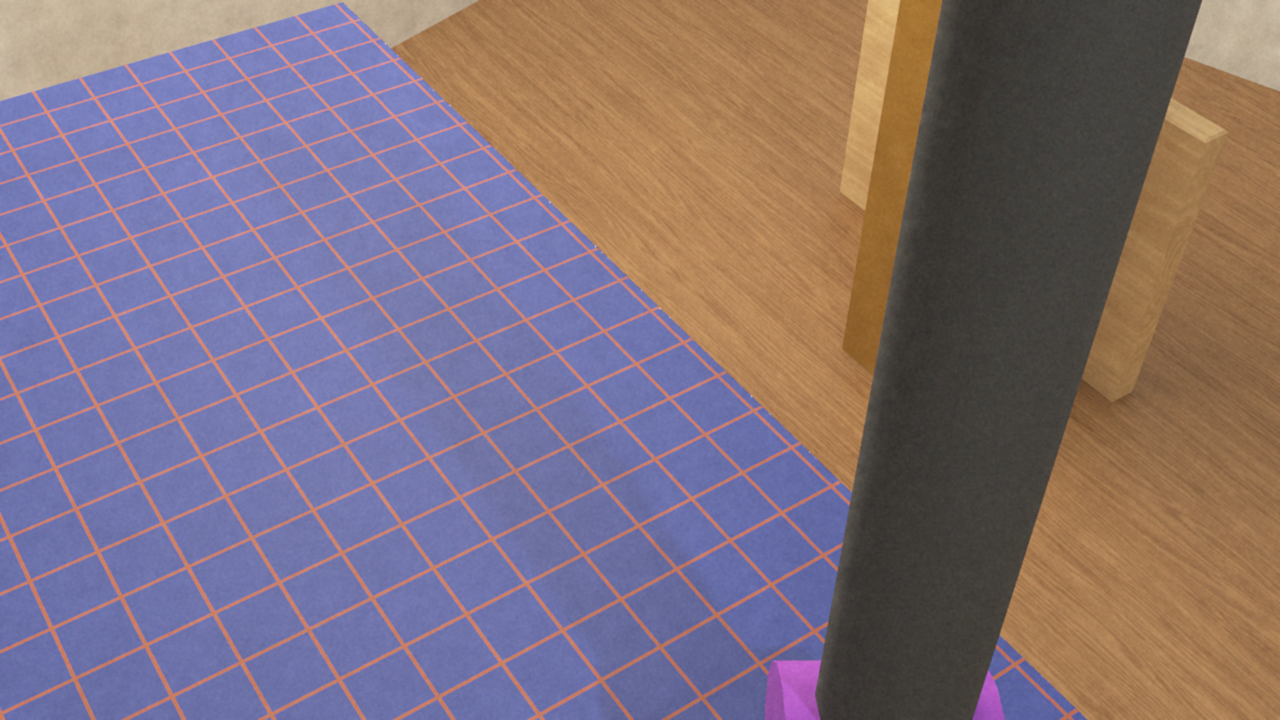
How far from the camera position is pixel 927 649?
1.693 feet

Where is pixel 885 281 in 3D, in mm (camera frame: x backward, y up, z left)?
(-2180, 122, -382)

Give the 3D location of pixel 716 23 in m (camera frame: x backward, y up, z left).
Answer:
(-3.137, 0.754, -0.171)

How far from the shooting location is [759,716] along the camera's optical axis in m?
0.785

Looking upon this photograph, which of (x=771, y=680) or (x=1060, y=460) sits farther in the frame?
(x=1060, y=460)

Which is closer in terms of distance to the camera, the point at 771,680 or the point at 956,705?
the point at 956,705

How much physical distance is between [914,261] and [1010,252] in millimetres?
35

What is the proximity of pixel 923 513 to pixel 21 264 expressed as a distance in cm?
82.1

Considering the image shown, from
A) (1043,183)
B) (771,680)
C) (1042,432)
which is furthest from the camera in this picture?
(771,680)

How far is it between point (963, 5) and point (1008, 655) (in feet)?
1.780

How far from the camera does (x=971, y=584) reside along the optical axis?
0.491 m

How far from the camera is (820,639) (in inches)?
32.45

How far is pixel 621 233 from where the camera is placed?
2.575 m

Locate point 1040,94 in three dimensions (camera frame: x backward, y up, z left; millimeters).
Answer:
(-360, 68, -103)

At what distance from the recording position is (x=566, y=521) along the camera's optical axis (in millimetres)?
886

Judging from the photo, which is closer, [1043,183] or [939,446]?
[1043,183]

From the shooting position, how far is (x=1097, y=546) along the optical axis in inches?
81.09

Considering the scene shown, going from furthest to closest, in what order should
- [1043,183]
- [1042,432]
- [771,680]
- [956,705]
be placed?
[771,680]
[956,705]
[1042,432]
[1043,183]

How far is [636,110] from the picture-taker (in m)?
2.873

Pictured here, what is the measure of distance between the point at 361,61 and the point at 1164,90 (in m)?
1.009

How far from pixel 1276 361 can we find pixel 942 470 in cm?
214.3

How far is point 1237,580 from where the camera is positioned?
2.020 meters

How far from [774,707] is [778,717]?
1.5 centimetres
